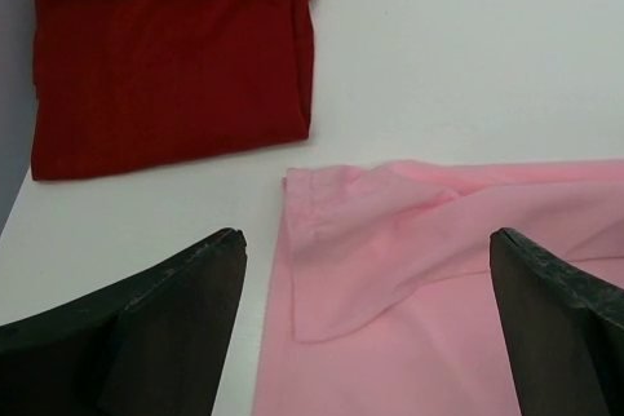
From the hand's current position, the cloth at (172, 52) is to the left.
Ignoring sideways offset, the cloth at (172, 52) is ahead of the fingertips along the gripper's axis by 28.4 cm.
